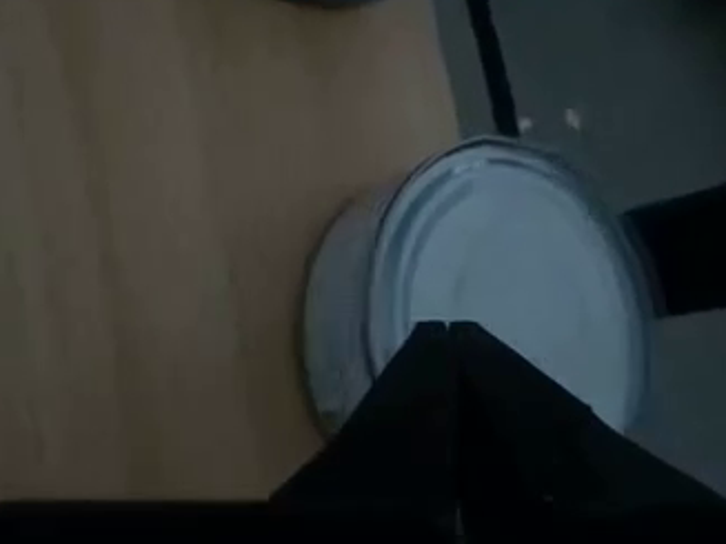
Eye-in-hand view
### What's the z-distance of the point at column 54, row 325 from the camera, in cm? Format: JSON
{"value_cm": 13.2}

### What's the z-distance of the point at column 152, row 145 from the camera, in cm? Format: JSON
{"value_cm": 14.8}

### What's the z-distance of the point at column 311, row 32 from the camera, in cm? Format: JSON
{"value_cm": 17.4}

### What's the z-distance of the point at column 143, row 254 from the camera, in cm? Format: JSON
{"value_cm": 14.3}

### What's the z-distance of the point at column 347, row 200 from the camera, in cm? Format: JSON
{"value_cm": 17.1}

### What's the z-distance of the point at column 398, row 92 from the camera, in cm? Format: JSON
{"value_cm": 18.5}

